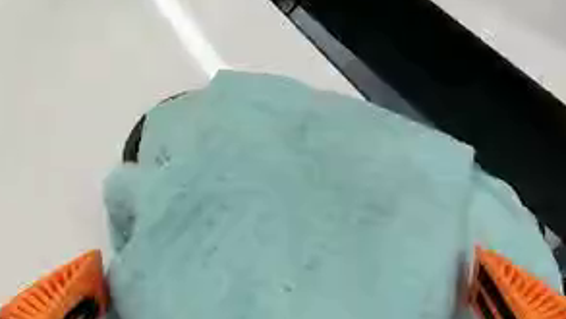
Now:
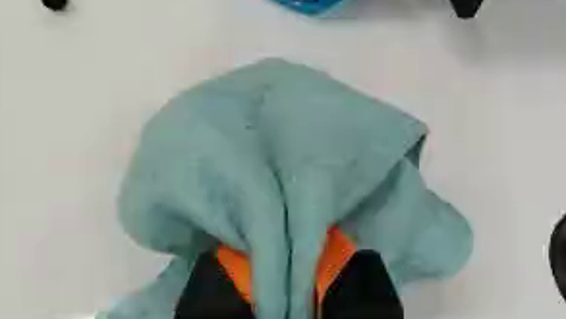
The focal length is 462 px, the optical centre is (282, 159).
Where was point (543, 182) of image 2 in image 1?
[124, 86]
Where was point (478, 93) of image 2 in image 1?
[60, 18]
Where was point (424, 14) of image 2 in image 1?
out of view
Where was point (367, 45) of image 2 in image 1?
out of view
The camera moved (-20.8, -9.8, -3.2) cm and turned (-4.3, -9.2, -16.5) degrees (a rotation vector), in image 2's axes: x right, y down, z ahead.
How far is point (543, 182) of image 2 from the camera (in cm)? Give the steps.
In image 1: (124, 86)
Lens distortion: small
With the camera's turn undone = (124, 86) rotated by (4.3, 9.2, 16.5) degrees = (231, 23)
Shift in x = 231 - 543 = -312 px
Pixels from centre = 231 - 282 = -51 px
Depth = (focal length · move right - pixels from centre · move ahead) / shift = (462 · (-20.8) - (-51) · (-3.2)) / (-312) = (-9609.6 - 163.2) / (-312) = -9772.8 / (-312) = 31.3 cm
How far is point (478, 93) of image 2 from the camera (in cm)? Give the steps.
In image 1: (60, 18)
Lens distortion: small
With the camera's turn undone = (60, 18) rotated by (4.3, 9.2, 16.5) degrees = (191, -58)
Shift in x = 191 - 478 = -287 px
Pixels from centre = 191 - 282 = -91 px
Depth = (focal length · move right - pixels from centre · move ahead) / shift = (462 · (-20.8) - (-91) · (-3.2)) / (-287) = (-9609.6 - 291.2) / (-287) = -9900.8 / (-287) = 34.5 cm
